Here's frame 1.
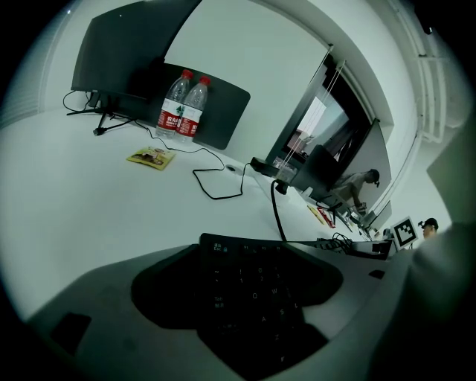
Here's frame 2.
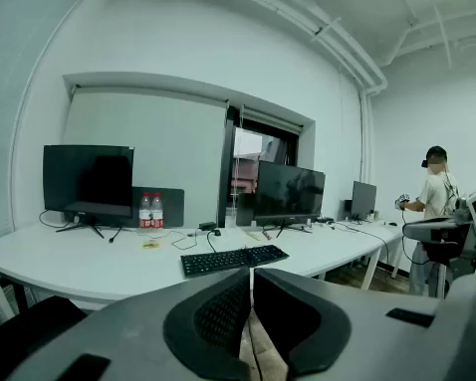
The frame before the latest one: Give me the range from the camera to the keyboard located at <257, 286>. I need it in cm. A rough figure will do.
8 centimeters
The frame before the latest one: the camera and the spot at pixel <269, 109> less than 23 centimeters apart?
no
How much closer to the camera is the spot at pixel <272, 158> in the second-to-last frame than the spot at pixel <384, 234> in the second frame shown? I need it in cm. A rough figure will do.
22 centimeters
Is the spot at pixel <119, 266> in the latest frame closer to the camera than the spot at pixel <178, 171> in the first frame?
no
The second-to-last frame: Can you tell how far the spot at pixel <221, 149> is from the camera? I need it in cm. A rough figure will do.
42 centimeters
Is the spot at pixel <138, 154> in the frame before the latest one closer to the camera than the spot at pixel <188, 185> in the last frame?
yes
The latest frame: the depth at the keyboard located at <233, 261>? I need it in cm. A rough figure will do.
53 centimeters
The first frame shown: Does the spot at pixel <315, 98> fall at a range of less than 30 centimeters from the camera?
no
